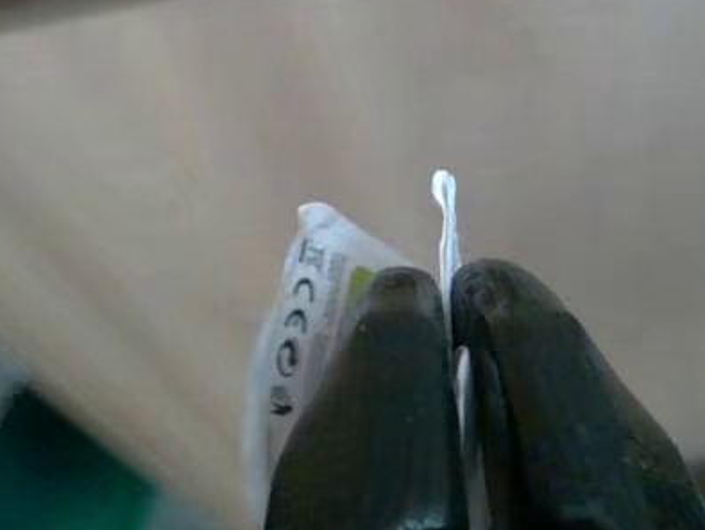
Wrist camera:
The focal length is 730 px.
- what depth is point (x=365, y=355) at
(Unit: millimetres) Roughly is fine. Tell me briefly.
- Somewhere near 72 millimeters.
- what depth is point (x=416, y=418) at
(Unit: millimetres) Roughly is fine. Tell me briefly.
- Somewhere near 64 millimeters.
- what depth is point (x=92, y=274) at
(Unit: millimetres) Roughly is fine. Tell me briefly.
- Somewhere near 409 millimeters.
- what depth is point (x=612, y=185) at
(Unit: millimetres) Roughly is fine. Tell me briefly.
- Somewhere near 327 millimeters.
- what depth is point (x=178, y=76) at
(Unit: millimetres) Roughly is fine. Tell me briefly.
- Somewhere near 293 millimeters.
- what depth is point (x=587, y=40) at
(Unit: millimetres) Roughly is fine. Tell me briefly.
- Somewhere near 267 millimeters.
